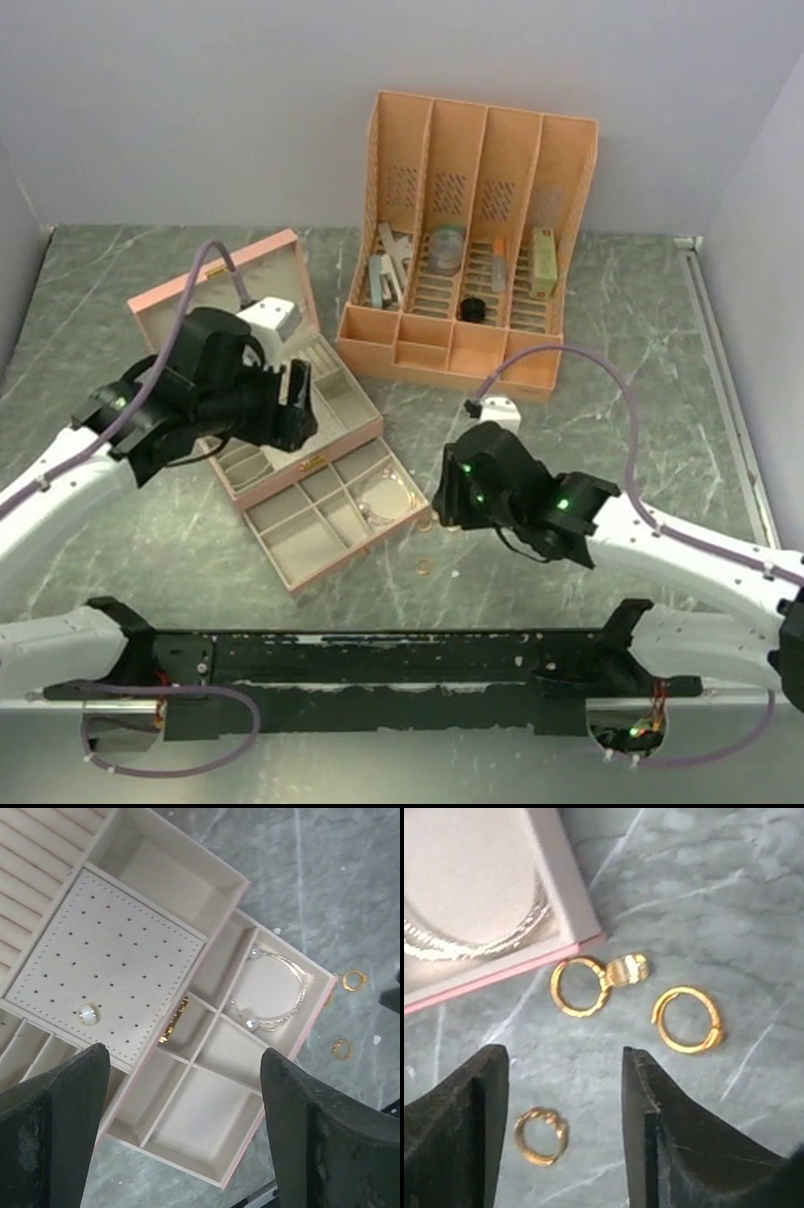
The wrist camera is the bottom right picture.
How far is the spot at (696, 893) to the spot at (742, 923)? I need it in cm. 1.8
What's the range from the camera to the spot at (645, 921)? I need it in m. 0.211
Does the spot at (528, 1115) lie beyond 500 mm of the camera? No.
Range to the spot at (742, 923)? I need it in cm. 20.2
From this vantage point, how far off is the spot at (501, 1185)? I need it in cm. 24.7
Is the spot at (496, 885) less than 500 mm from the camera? Yes.
